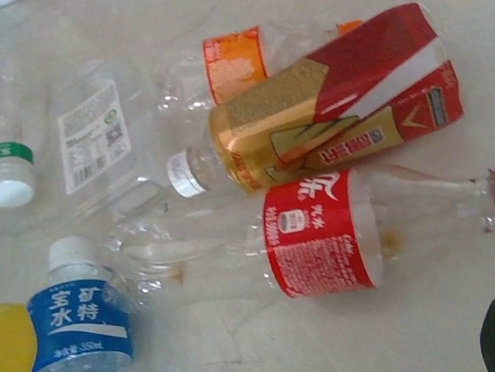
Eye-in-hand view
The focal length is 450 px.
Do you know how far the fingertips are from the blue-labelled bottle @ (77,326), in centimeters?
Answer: 20.3 centimeters
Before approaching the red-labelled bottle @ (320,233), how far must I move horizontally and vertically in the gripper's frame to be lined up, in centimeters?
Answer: right 3.1 centimeters, down 5.6 centimeters
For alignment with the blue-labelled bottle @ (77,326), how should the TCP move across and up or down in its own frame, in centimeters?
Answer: left 10.1 centimeters, down 13.0 centimeters
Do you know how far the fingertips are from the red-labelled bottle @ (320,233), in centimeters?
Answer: 12.6 centimeters
